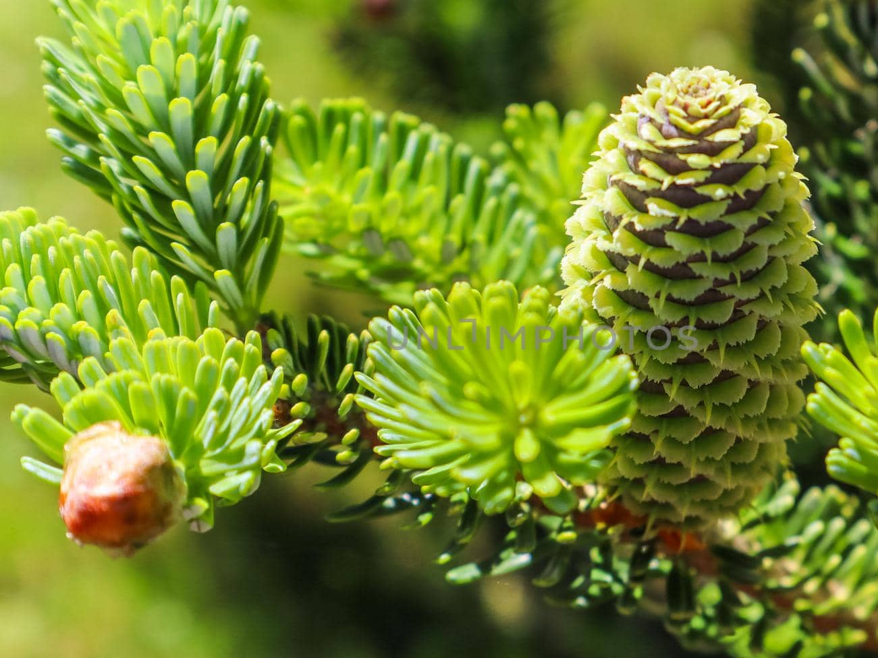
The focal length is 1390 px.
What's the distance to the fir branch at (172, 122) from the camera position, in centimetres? 20.0
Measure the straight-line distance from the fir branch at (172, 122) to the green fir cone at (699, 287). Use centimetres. 7.9
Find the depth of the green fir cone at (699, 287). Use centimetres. 18.4
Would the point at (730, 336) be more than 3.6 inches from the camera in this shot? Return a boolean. True
